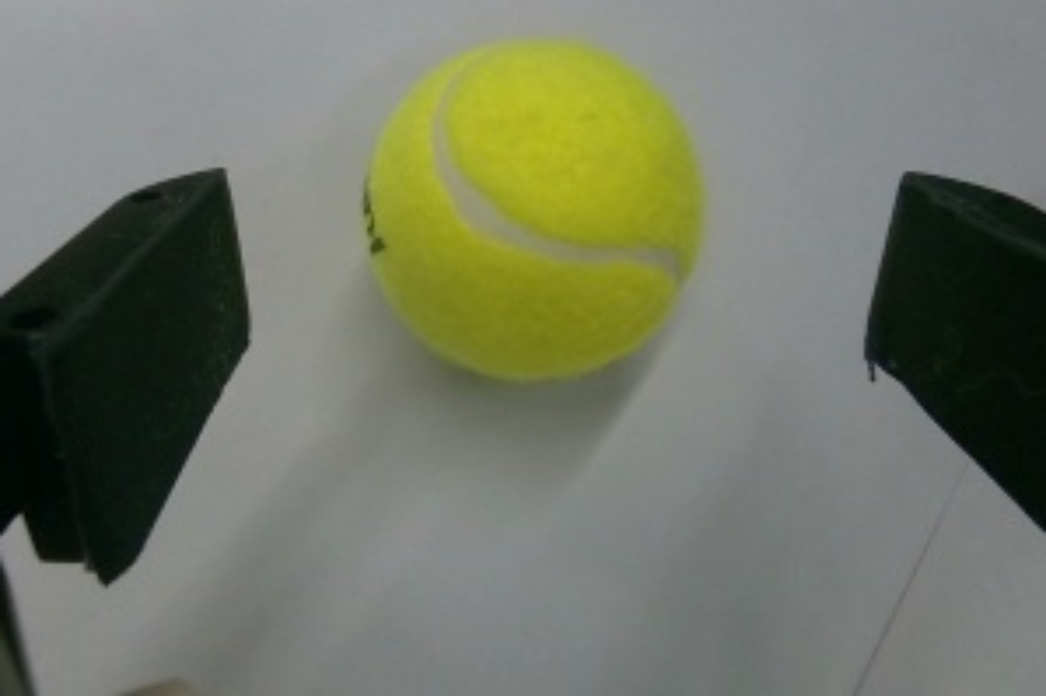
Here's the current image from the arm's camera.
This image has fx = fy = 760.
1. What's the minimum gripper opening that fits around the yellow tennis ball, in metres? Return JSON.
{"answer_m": 0.061}
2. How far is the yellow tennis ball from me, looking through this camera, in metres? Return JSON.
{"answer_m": 0.123}
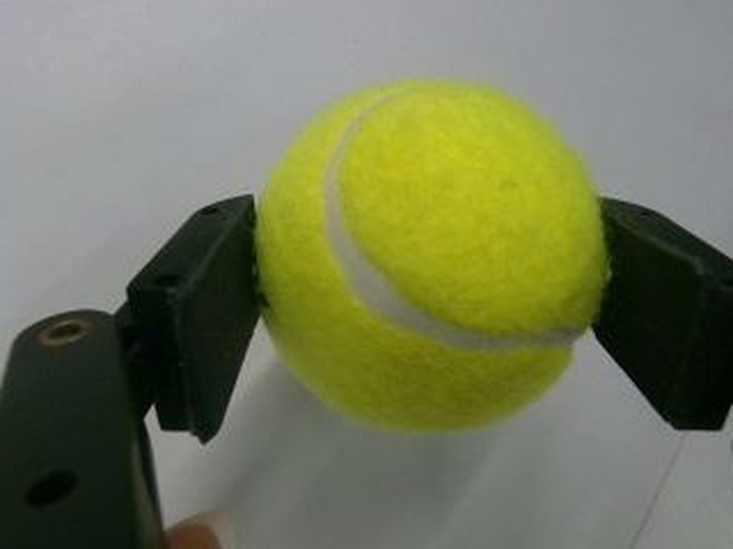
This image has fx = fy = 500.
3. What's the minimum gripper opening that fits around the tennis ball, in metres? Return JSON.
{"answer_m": 0.067}
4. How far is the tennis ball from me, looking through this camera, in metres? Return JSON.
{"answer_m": 0.082}
